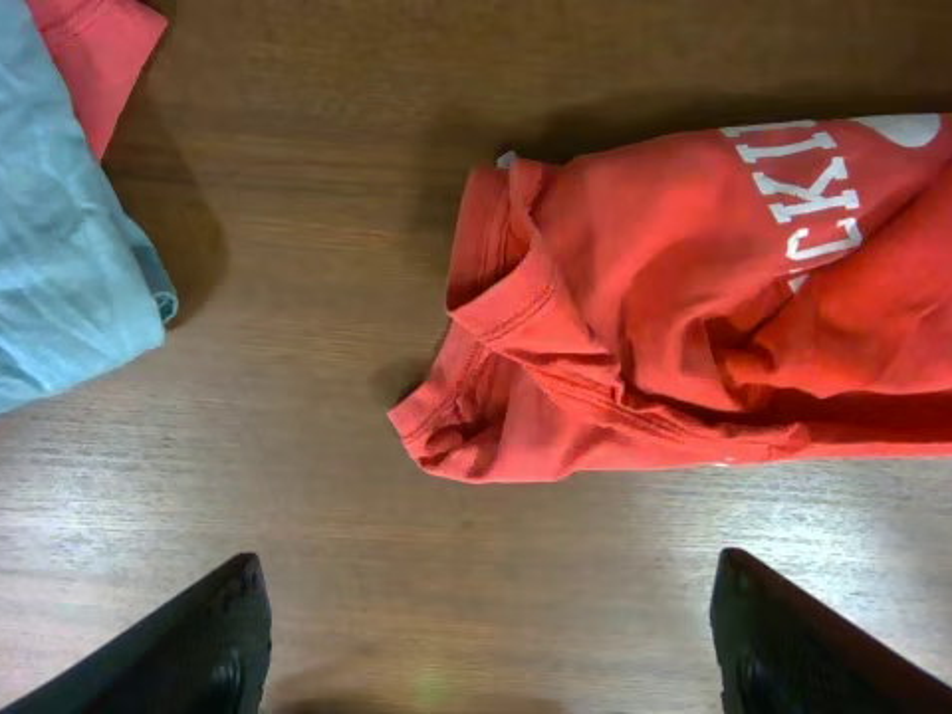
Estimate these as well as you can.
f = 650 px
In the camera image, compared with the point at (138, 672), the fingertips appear higher.
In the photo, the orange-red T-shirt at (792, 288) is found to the right of the gripper.
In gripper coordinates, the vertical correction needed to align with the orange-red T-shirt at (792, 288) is 0.027 m down.
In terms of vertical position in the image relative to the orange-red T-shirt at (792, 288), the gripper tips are further down.
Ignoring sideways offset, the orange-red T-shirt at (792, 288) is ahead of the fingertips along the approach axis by 0.204 m.
